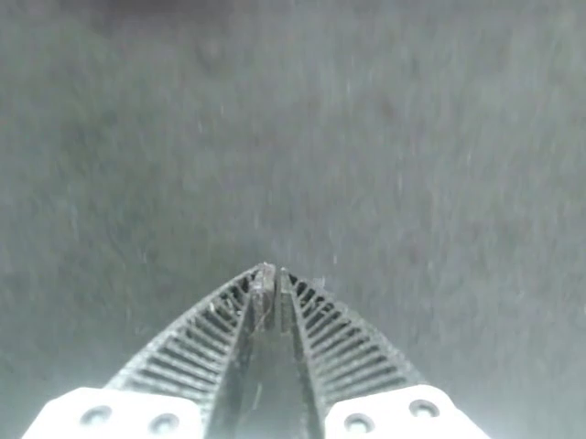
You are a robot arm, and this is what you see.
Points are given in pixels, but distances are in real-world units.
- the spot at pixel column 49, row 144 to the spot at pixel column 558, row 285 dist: 18.7 cm
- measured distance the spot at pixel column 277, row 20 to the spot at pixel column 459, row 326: 13.1 cm
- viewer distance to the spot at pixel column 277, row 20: 16.4 cm
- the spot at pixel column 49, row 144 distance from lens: 15.8 cm
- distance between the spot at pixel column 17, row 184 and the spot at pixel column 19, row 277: 3.5 cm
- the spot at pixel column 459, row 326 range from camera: 13.7 cm
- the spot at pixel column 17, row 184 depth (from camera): 15.5 cm
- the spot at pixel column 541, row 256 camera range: 14.0 cm
